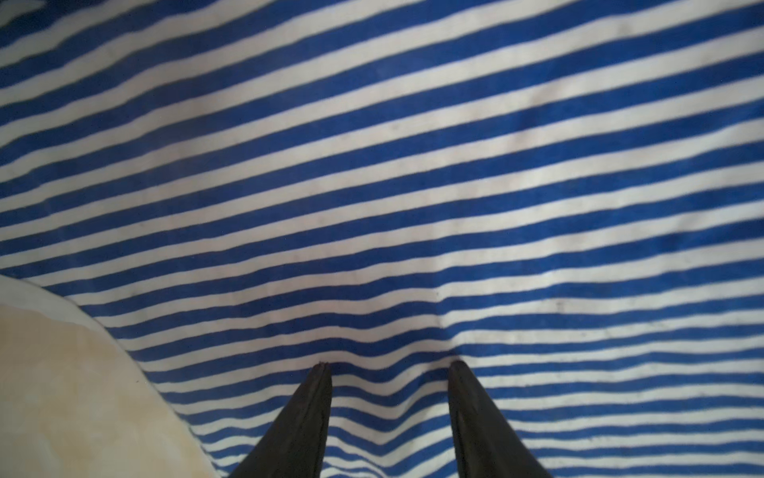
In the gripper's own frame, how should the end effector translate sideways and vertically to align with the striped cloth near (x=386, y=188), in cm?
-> 0.1 centimeters right / 6.3 centimeters up
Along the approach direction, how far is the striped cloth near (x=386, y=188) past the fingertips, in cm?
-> 1.3 centimeters
